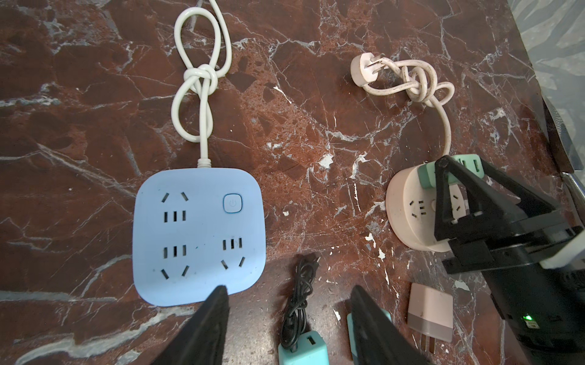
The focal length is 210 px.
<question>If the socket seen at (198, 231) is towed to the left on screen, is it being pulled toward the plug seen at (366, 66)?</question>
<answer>no</answer>
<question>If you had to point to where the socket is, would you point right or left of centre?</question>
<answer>left</answer>
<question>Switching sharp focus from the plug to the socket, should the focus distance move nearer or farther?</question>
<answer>nearer</answer>
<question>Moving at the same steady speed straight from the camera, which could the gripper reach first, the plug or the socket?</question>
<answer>the socket</answer>
